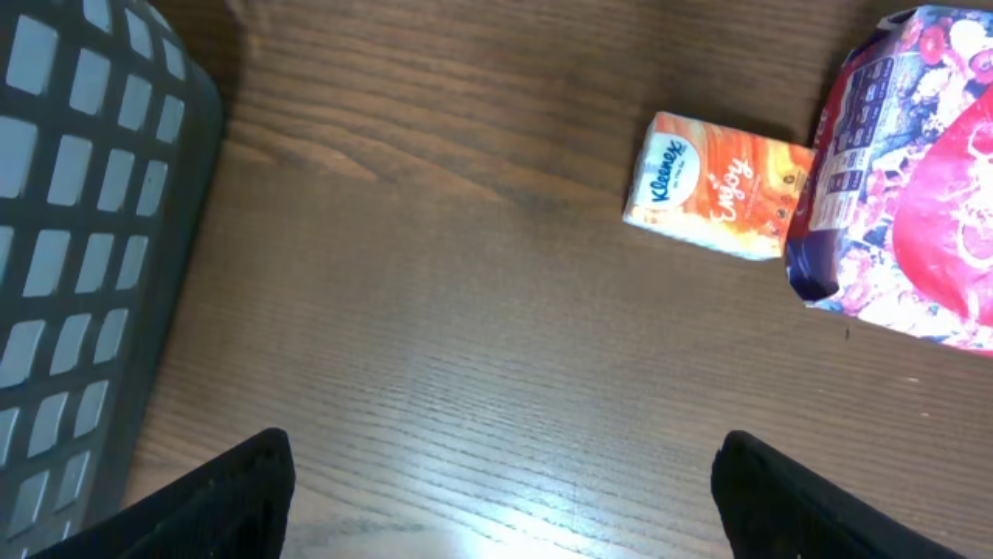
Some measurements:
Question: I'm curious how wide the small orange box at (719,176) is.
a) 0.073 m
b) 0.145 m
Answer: a) 0.073 m

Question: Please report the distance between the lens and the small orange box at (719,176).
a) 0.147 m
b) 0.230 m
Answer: b) 0.230 m

